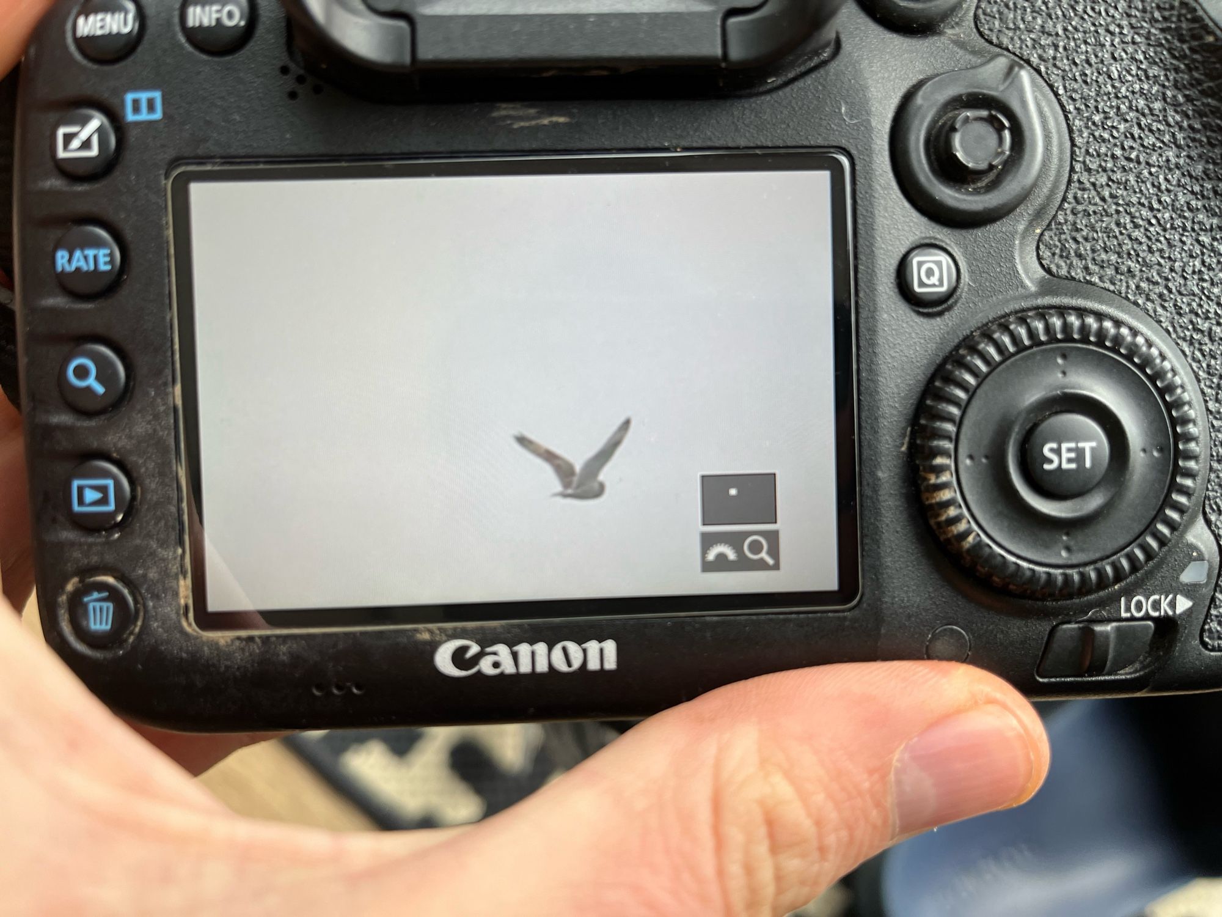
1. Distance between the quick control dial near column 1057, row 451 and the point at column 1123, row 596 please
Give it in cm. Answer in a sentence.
The point at column 1123, row 596 lies at a distance from the quick control dial near column 1057, row 451 of about 1.8 cm.
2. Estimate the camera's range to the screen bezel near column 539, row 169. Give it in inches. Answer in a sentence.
The camera sees the screen bezel near column 539, row 169 at a depth of 5.2 in.
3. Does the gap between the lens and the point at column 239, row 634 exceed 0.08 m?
yes
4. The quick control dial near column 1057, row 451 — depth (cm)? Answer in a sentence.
The distance between the lens and the quick control dial near column 1057, row 451 is 12.9 cm.
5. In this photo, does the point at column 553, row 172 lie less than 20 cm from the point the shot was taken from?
yes
